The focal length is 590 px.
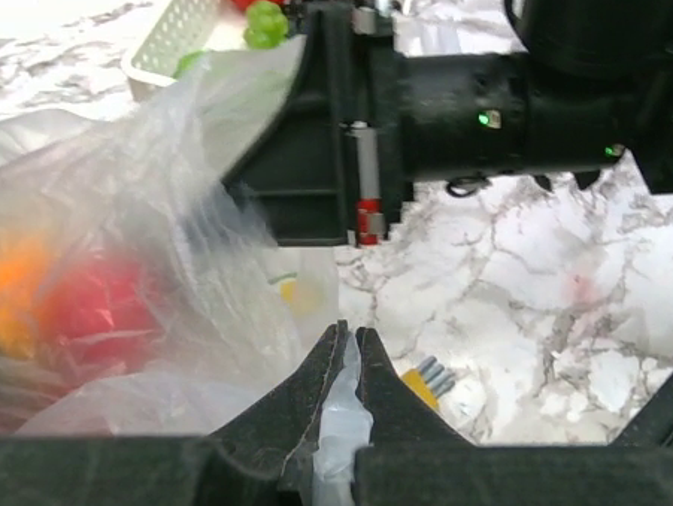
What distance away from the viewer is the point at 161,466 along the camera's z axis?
0.033 meters

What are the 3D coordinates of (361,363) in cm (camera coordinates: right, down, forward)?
(0.5, 2.2, 11.4)

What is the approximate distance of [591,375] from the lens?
1.453ft

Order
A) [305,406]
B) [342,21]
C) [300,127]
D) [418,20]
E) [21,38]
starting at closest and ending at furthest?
[305,406] → [342,21] → [300,127] → [21,38] → [418,20]

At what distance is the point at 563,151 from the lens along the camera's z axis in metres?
0.250

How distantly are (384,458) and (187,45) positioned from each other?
1.978ft

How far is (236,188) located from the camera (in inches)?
10.51

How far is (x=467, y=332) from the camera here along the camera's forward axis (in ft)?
1.491

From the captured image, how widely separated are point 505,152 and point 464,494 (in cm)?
23.7

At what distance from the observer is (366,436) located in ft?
0.262

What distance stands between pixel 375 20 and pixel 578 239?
377 mm

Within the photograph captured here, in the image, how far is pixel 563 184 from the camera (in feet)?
1.858

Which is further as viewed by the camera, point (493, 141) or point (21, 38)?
point (21, 38)

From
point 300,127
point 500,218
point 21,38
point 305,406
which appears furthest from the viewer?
point 21,38

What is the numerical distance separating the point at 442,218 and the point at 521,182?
0.101m

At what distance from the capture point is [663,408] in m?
0.432

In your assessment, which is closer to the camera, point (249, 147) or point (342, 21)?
point (342, 21)

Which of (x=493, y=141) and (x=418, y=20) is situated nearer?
(x=493, y=141)

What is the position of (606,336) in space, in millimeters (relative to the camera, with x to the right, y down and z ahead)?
(223, 69, 465)

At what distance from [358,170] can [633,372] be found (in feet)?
1.092

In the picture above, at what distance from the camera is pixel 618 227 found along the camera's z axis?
54.0 cm

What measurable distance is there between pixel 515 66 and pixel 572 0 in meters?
0.045

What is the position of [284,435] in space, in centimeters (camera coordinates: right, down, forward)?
(-0.7, 2.5, 8.0)
